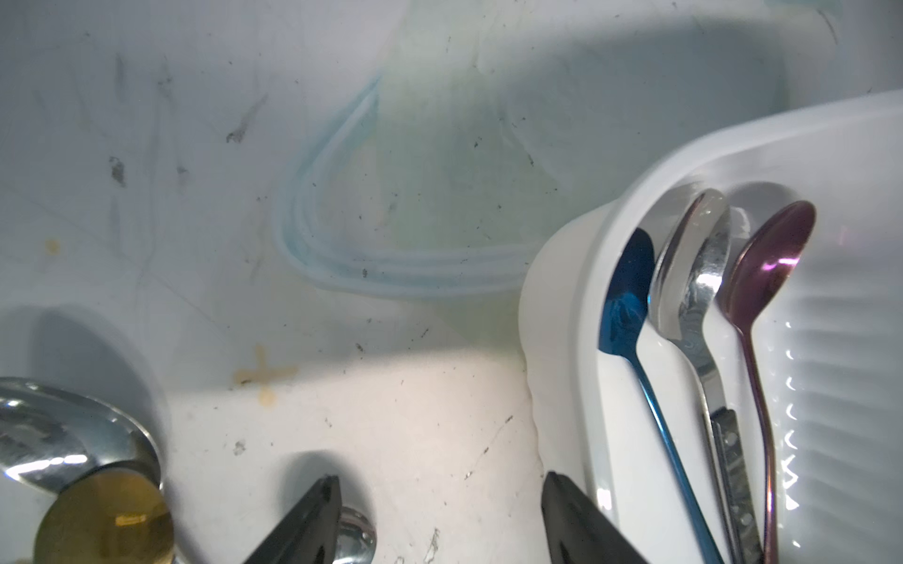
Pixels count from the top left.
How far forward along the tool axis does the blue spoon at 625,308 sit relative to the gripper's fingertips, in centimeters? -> 4.8
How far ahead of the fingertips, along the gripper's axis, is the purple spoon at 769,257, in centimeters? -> 5.9
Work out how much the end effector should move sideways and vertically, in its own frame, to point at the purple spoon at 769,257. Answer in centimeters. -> right 13.2, up 4.3
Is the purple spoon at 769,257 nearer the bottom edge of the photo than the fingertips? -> no
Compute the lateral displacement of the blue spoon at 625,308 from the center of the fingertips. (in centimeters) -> right 7.3
